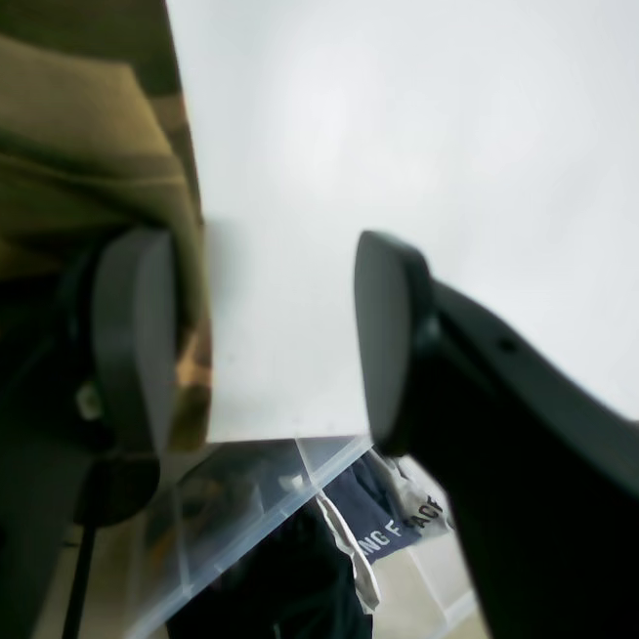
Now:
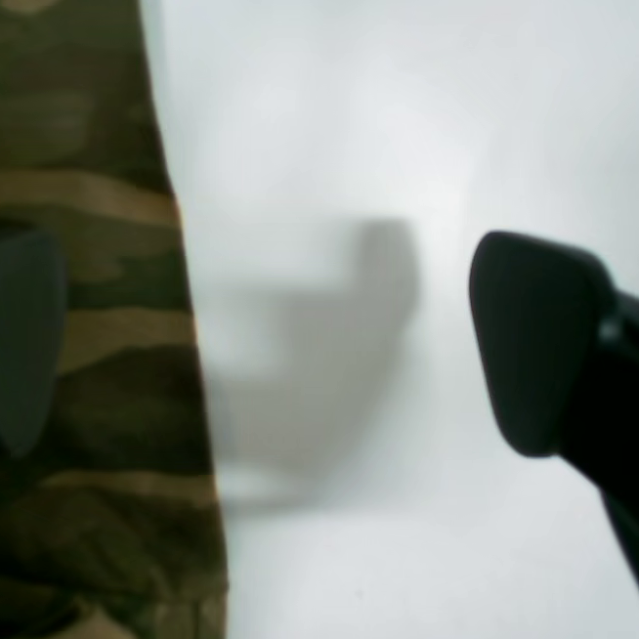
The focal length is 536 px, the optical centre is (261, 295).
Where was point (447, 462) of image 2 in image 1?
[308, 216]
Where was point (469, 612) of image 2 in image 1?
[335, 368]
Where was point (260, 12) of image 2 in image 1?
out of view
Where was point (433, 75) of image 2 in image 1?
out of view
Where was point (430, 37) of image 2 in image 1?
out of view
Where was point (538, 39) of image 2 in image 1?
out of view
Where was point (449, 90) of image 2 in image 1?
out of view
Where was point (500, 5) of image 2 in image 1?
out of view
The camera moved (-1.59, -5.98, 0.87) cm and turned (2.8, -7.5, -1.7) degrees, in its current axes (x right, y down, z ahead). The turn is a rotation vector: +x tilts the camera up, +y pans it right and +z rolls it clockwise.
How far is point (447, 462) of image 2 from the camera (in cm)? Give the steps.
Same point in image 1: (308, 216)
Lens distortion: small
Corrected for the turn = (308, 216) rotated by (-2.8, 7.5, 1.7) degrees = (381, 244)
Disparity in y = 244 - 462 = -218 px
Pixels from centre = 244 - 295 = -51 px
Depth = (focal length × move down - pixels from centre × move ahead) / disparity = (536 × (-5.98) - (-51) × 0.87) / (-218) = (-3205.28 - (-44.37)) / (-218) = -3160.91 / (-218) = 14.5 cm
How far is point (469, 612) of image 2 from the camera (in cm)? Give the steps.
Same point in image 1: (335, 368)
Lens distortion: small
Corrected for the turn = (335, 368) rotated by (-2.8, 7.5, 1.7) degrees = (406, 401)
Disparity in y = 401 - 612 = -211 px
Pixels from centre = 401 - 295 = 106 px
Depth = (focal length × move down - pixels from centre × move ahead) / disparity = (536 × (-5.98) - 106 × 0.87) / (-211) = (-3205.28 - 92.22) / (-211) = -3297.5 / (-211) = 15.6 cm
